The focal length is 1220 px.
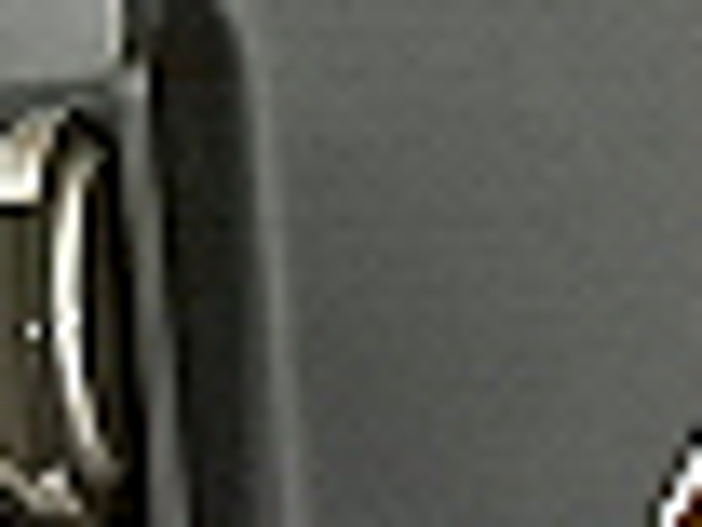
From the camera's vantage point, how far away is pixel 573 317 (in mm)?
400

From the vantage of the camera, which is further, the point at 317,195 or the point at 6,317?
the point at 317,195

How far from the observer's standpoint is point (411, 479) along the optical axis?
399 mm

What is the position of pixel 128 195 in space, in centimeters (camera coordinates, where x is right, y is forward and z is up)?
(-6.9, 37.7, 2.1)

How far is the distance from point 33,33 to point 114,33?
0.033 m

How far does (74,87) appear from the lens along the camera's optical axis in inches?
16.95

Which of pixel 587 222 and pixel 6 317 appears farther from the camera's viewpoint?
pixel 587 222

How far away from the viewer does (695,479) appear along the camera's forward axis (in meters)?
0.390

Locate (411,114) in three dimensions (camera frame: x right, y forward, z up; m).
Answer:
(0.018, 0.402, 0.048)

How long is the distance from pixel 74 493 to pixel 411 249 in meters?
0.132

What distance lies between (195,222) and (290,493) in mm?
90

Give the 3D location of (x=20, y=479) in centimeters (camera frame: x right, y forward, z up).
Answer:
(-8.6, 31.7, -5.7)

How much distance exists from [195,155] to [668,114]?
5.69 inches

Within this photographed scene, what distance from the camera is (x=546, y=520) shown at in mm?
400

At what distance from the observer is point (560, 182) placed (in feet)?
1.316

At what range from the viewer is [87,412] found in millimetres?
335

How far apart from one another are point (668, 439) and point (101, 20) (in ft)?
0.752

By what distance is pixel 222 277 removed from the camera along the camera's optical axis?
40.1 cm

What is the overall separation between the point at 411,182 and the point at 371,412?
0.240 ft

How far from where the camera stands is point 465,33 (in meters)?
0.403
